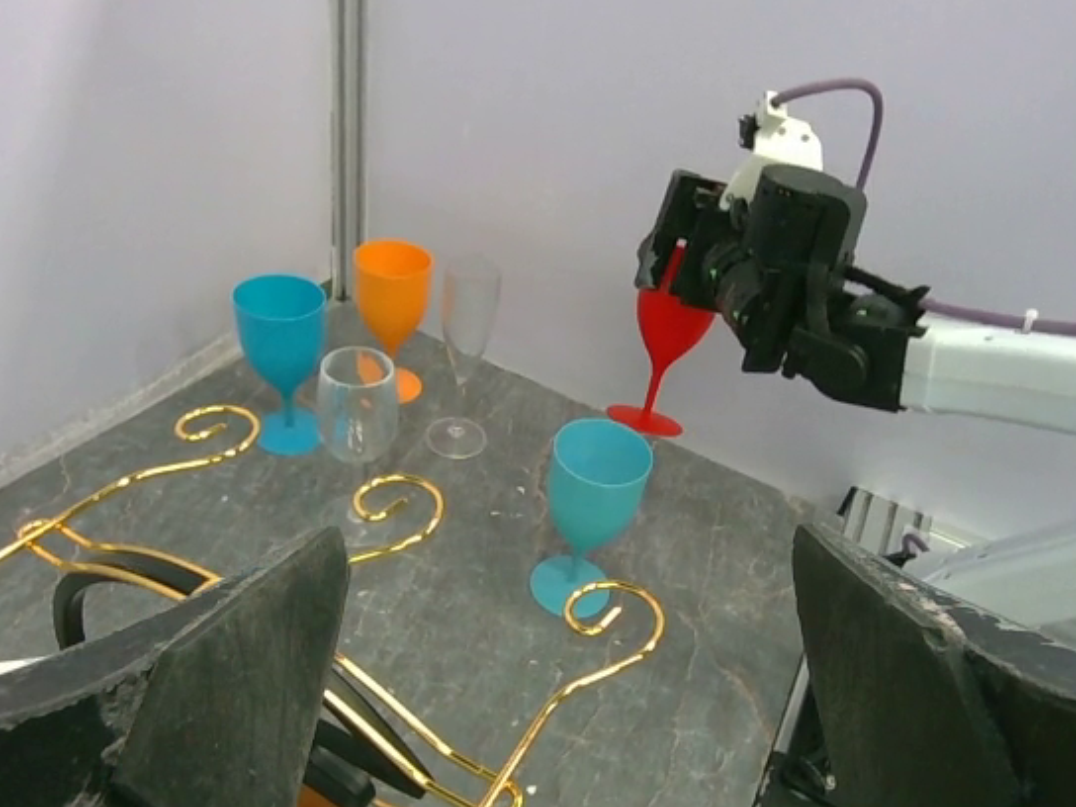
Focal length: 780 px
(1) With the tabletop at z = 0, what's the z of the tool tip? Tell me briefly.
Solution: The drop is 44.0 centimetres.
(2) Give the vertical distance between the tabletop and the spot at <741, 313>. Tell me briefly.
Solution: Its height is 31.2 centimetres.
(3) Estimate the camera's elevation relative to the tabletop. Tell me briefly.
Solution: The camera is at 54.6 centimetres.
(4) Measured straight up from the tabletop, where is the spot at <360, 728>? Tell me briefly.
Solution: It's 27.4 centimetres up.
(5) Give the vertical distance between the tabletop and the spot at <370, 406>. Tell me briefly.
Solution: Its height is 14.9 centimetres.
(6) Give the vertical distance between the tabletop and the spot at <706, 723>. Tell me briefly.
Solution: It's 0.0 centimetres up.
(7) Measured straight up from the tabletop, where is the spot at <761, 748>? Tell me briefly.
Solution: Its height is 0.0 centimetres.
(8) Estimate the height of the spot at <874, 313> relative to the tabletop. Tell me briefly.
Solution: It's 34.3 centimetres up.
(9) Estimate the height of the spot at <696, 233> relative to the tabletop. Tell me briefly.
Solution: Its height is 32.2 centimetres.
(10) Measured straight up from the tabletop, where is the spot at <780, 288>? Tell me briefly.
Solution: Its height is 33.7 centimetres.
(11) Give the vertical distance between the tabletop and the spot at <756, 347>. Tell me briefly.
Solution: Its height is 29.1 centimetres.
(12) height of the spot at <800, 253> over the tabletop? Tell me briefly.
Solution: Its height is 36.2 centimetres.
